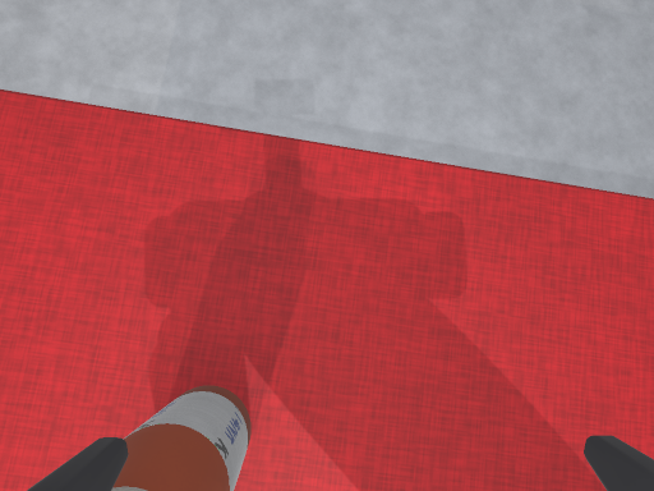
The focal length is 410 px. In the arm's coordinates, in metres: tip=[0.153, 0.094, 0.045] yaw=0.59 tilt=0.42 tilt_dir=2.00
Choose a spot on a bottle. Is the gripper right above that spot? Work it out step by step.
Bottle: pixel (189, 444)
Spot straight below the gripper: (319, 364)
Gap right in the picture: about -0.043 m
Gap up in the picture: about -0.012 m
Picture right, in the arm's axes = (cos(yaw), sin(yaw)) = (cos(0.59), sin(0.59)) = (0.831, 0.556)
Picture up, in the arm's axes = (-sin(yaw), cos(yaw)) = (-0.556, 0.831)
Move = gap right * picture right + gap up * picture up = -0.043 * (0.831, 0.556) + (-0.012) * (-0.556, 0.831) = (-0.029, -0.034) m
New position = tip + move = (0.153, 0.094) + (-0.029, -0.034) = (0.124, 0.060) m
Distance to move = sqrt((-0.029)^2 + (-0.034)^2) = 0.045 m
Lined up (within 0.02 m)? 0.045 >= 0.02, so no
